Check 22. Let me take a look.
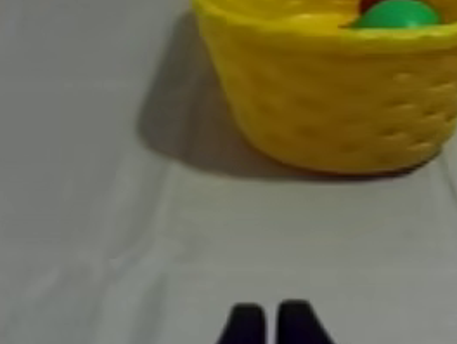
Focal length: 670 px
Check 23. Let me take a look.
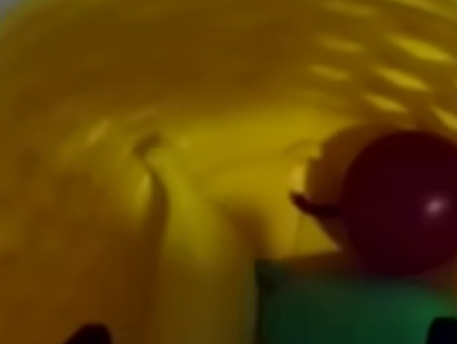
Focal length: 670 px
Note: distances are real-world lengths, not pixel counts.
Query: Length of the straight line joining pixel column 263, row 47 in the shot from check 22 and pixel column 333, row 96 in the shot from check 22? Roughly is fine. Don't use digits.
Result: Five centimetres
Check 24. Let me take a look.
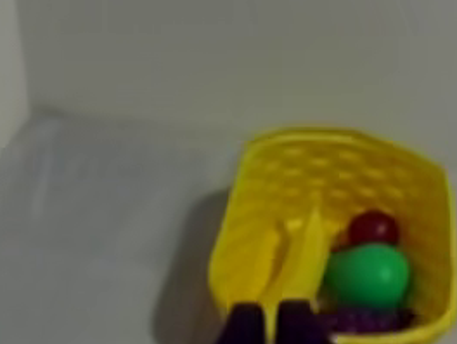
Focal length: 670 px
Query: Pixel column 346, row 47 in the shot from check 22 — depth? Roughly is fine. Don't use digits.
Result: Thirty-five centimetres
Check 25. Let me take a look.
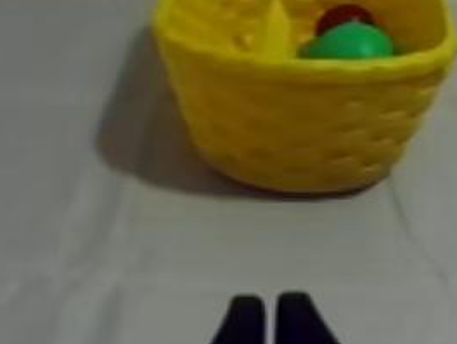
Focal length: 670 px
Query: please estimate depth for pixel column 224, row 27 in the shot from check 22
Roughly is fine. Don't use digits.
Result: Thirty-six centimetres
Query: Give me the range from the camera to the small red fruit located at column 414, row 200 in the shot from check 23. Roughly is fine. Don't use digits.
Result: Twenty-three centimetres
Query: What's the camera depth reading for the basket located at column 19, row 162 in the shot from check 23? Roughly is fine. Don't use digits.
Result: Twenty centimetres
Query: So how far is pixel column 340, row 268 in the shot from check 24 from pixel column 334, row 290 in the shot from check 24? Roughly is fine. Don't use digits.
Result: Two centimetres
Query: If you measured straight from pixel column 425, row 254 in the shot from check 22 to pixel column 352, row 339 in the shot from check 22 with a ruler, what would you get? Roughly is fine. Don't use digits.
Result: Seven centimetres
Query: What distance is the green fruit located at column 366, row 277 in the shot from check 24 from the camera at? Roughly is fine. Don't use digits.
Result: Fifty-seven centimetres
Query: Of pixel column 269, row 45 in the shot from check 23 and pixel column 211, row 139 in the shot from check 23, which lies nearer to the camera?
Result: Pixel column 269, row 45 in the shot from check 23
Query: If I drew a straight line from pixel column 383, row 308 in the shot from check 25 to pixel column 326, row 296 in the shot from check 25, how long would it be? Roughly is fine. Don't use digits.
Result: Three centimetres
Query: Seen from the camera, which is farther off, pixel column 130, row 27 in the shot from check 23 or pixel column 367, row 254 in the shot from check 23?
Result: Pixel column 367, row 254 in the shot from check 23
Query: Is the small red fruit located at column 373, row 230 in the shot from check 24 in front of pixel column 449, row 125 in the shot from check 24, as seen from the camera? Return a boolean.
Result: True
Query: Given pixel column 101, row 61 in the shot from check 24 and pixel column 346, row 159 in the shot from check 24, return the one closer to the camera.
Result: Pixel column 346, row 159 in the shot from check 24
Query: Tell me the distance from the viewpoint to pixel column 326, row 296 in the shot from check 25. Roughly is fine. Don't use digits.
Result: Thirty-nine centimetres
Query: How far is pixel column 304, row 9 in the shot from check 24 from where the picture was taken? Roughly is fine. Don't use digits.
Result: Sixty-nine centimetres
